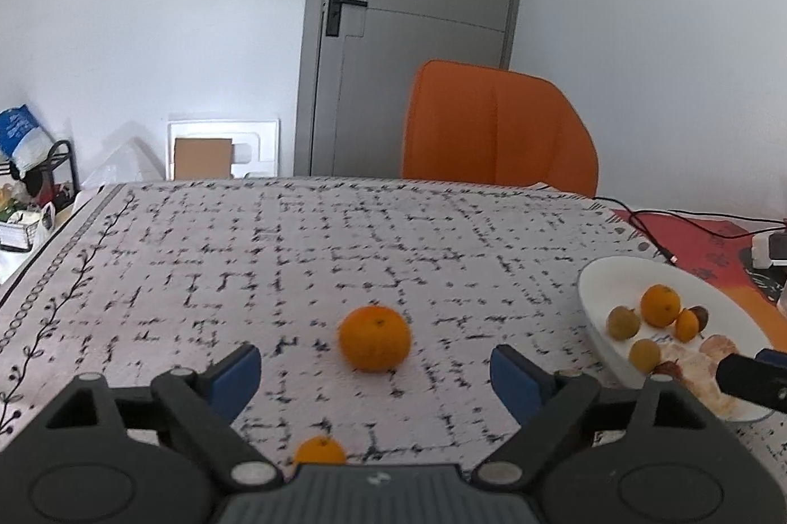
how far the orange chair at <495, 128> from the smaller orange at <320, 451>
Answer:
Approx. 780 mm
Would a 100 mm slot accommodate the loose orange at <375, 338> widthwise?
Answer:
Yes
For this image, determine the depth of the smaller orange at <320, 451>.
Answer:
Approx. 172 mm
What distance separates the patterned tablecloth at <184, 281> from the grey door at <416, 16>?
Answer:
Approx. 1562 mm
